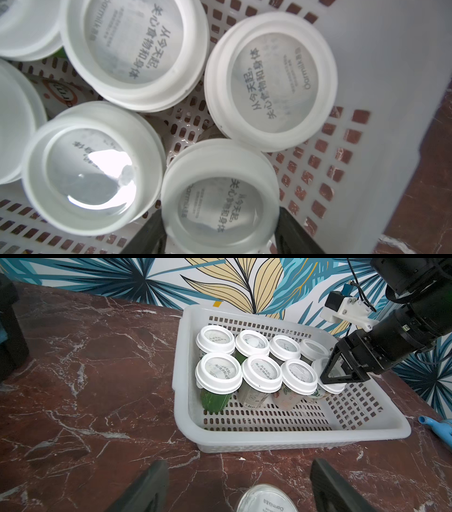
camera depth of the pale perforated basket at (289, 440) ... 20cm.
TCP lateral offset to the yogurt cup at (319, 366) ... Right 16cm.
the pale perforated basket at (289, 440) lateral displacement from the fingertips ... Right 6cm.
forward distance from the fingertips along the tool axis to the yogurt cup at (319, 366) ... 25cm.
